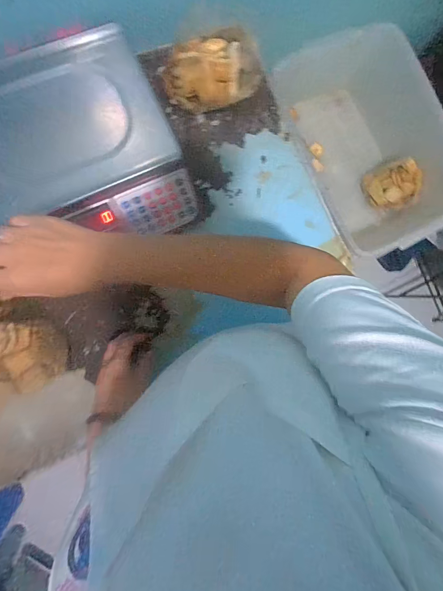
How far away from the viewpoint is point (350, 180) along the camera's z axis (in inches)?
34.89

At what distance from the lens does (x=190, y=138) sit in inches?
22.15

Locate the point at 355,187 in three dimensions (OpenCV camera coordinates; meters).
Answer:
(0.402, -0.323, 0.887)

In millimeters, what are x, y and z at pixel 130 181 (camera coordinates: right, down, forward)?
(-134, -177, 489)

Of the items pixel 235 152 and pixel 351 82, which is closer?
pixel 235 152

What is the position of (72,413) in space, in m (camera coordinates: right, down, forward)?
(-0.251, 0.196, 0.624)

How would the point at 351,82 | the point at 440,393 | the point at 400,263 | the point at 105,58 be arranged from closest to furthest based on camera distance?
the point at 440,393
the point at 105,58
the point at 351,82
the point at 400,263

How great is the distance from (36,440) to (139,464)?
1.361 ft

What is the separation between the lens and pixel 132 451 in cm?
29.7

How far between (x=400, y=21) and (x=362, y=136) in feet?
0.98

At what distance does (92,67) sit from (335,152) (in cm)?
64.9

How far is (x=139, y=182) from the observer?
1.619 feet

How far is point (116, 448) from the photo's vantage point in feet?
1.02

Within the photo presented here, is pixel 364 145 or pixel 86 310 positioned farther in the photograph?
pixel 364 145

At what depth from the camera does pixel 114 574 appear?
23.0cm

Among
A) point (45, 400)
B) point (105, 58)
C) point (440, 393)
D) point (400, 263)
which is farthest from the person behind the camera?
point (400, 263)

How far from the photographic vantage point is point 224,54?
45.3 cm

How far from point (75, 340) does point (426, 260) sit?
1.35 m

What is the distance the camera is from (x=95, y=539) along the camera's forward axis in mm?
257

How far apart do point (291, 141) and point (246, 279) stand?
36.7 cm

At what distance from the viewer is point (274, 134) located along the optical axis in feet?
1.89

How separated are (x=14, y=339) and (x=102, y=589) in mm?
363

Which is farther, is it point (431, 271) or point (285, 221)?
point (431, 271)
